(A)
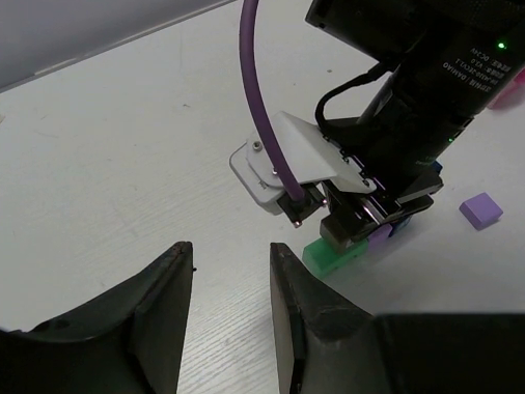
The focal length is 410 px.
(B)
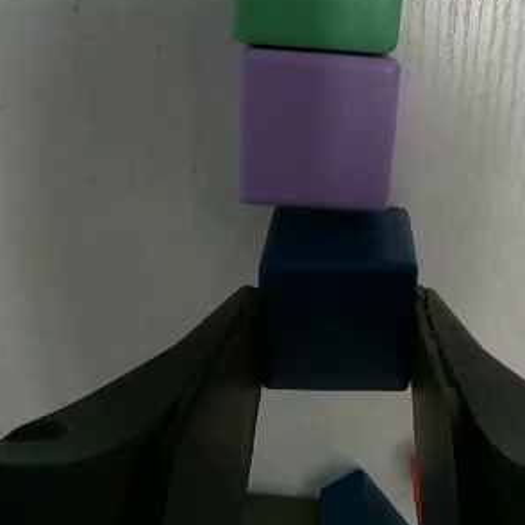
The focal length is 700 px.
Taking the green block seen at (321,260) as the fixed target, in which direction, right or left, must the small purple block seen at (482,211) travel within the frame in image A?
left

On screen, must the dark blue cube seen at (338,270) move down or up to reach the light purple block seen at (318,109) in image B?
up

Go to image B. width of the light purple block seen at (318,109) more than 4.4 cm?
no

